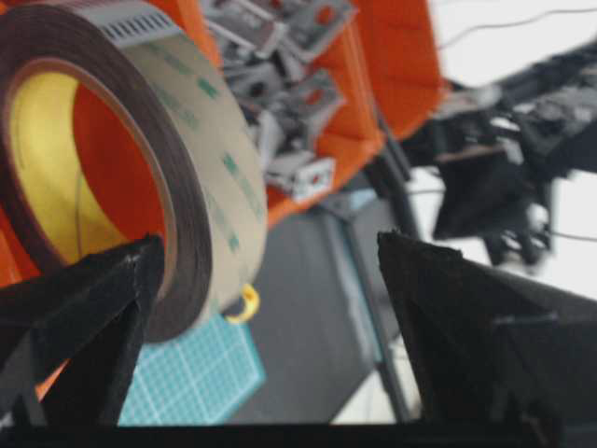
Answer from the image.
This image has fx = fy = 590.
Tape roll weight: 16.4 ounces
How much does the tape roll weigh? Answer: 16.4 ounces
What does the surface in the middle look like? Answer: Dark grey and flat
Am I right that the surface at (44, 264) is closer to the camera than the surface at (229, 266), or not? Yes or no? Answer: No
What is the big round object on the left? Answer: A roll of tape
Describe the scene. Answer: A blurry, tilted close-up shows a large roll of tape at the left, with dark gripper fingers along the bottom. Behind it are orange bins, one holding grey parts, and a pale blue-green item lies on a dark grey surface. Dark equipment stands out of focus against a light background at the right.
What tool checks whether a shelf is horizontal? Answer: A spirit level
Out of the surface at (45, 128) and the surface at (278, 296), which is closer in? Answer: The surface at (45, 128)
